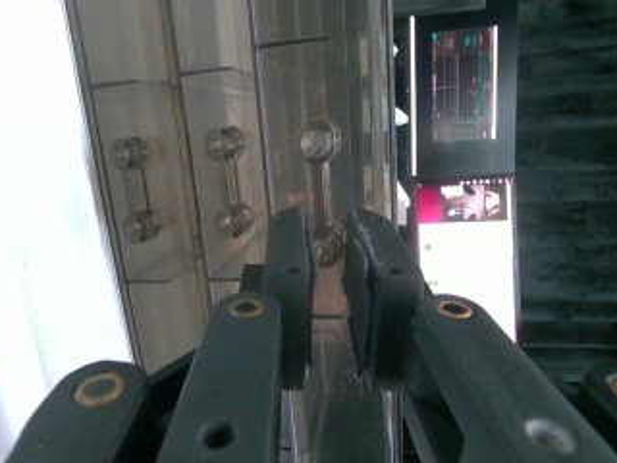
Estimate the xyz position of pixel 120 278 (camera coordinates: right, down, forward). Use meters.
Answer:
(-0.072, 0.018, 0.157)

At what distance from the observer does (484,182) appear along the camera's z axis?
155.2 cm

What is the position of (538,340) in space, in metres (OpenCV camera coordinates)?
(1.095, 0.519, 2.027)

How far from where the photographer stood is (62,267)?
132 millimetres

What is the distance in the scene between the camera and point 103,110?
140 mm

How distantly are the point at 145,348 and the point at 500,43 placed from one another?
1.645 m

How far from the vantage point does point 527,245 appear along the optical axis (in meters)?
1.940

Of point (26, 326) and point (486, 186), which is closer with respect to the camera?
point (26, 326)

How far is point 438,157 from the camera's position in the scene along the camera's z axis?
1558 mm

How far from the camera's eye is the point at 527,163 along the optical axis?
1861 millimetres

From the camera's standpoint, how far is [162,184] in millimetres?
143

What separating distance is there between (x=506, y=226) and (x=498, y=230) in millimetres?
30

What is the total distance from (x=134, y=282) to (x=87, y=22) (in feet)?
0.298

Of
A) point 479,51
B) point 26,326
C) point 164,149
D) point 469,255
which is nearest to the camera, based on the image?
point 26,326

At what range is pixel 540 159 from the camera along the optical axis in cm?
185.0

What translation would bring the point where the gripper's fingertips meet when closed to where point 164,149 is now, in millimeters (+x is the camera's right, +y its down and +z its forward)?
(-53, -34, 27)

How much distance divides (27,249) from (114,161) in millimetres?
38

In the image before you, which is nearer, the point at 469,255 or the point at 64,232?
the point at 64,232

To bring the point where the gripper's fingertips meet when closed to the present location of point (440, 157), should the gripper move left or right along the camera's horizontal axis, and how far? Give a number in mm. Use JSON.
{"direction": "right", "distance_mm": 479}

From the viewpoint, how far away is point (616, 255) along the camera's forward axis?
189.3cm

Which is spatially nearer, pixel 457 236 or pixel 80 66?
pixel 80 66

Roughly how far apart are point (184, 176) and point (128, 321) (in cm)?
6.4

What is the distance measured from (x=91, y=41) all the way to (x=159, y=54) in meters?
0.024

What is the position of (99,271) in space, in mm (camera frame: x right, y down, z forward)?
(-76, 14, 149)

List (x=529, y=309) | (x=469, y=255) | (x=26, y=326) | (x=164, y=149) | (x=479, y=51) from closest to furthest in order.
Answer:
(x=26, y=326), (x=164, y=149), (x=479, y=51), (x=469, y=255), (x=529, y=309)

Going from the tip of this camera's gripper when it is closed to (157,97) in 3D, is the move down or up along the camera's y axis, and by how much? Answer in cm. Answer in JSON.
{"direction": "up", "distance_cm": 5.0}

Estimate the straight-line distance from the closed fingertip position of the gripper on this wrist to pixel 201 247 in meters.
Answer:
0.054
